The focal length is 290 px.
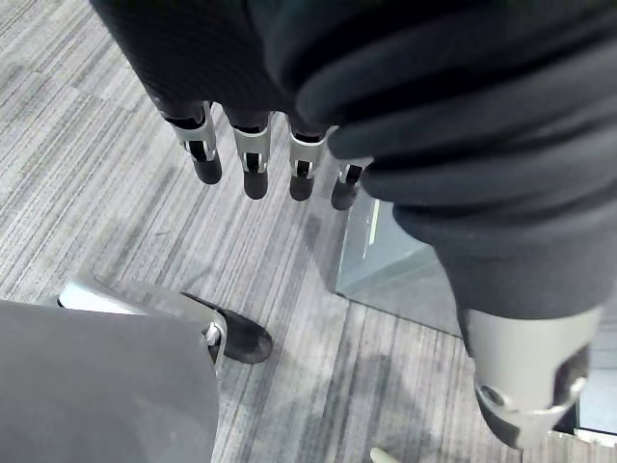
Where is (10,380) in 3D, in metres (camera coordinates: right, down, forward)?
(-0.095, 0.044, 0.090)

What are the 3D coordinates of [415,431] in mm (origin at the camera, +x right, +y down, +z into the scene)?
(179, 343, 529)

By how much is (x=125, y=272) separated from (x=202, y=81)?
0.53m

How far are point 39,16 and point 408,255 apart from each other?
0.90 metres

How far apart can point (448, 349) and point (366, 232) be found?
0.32 meters

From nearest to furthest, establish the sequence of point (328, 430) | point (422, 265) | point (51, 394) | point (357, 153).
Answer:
point (357, 153)
point (51, 394)
point (422, 265)
point (328, 430)

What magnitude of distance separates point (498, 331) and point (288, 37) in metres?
0.09

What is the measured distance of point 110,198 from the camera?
1.738 feet

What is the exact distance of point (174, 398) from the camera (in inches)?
5.76

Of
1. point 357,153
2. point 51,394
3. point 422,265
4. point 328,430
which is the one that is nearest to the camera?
point 357,153

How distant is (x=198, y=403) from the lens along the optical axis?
16.3 cm

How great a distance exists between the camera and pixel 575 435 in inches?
23.64

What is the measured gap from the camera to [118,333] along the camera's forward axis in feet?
0.46

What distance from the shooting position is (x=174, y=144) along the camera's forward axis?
59.5 cm

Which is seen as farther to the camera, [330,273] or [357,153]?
[330,273]

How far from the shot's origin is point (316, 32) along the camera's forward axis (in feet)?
0.15

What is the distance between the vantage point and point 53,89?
568 mm

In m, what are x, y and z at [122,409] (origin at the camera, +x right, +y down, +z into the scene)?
(-0.077, 0.067, 0.117)

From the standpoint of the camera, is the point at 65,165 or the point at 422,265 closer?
the point at 422,265

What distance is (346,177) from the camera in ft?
0.45

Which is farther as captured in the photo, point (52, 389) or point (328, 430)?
point (328, 430)

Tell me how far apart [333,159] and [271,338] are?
1.361 ft

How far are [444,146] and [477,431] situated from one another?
69.7cm
